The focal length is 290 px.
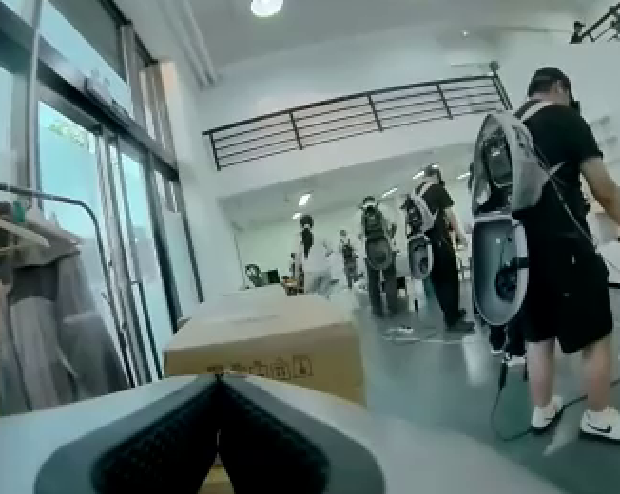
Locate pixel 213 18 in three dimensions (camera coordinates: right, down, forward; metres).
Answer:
(-1.273, -3.581, 3.520)

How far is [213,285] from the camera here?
11.751 ft

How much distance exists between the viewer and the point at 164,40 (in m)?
3.033

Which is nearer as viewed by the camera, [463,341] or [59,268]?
[59,268]

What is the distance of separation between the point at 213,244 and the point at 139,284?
73.72 inches

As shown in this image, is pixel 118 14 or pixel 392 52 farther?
pixel 392 52

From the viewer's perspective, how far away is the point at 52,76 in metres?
1.066

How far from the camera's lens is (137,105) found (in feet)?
8.537

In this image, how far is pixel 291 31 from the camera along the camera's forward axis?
169.29 inches

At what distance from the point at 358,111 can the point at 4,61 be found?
15.994 feet

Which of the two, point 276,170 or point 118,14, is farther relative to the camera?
point 276,170

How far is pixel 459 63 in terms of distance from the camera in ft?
16.372

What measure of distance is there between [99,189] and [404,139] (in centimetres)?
477.2

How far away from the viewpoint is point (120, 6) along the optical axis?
221.4 centimetres

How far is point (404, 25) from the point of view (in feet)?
15.807

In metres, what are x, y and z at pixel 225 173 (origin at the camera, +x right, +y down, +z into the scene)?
(-1.340, -1.199, 4.433)

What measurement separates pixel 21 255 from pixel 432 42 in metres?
6.715

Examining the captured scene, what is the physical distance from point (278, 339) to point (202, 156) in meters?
4.100

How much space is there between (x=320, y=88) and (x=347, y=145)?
1105 millimetres

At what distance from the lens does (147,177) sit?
2.447 meters

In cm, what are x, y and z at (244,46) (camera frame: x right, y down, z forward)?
(-96.6, -353.5, 430.5)

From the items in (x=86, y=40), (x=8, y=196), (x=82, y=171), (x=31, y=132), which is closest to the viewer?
(x=8, y=196)

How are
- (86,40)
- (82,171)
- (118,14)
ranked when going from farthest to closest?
(118,14) → (86,40) → (82,171)
